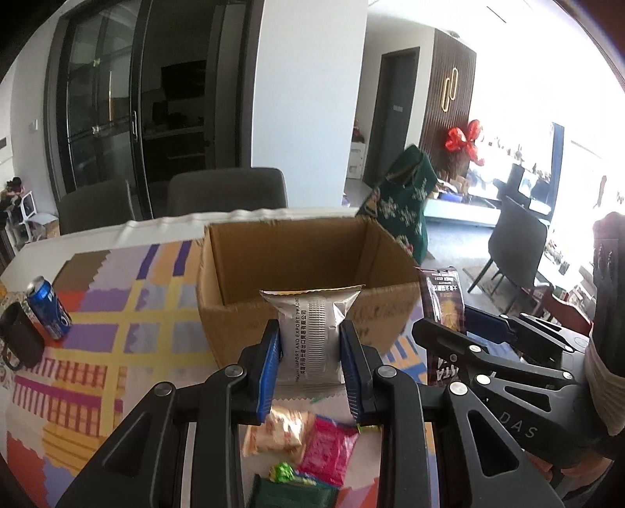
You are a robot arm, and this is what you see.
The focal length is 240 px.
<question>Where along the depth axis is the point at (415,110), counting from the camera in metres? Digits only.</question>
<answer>2.06</answer>
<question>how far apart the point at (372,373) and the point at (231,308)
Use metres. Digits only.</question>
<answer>0.14</answer>
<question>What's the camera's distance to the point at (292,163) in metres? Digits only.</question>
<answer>1.34</answer>
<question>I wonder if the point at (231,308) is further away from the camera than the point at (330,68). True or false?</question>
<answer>False.</answer>
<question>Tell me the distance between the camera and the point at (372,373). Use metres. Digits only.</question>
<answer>0.08</answer>
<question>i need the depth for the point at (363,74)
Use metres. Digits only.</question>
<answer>2.87</answer>
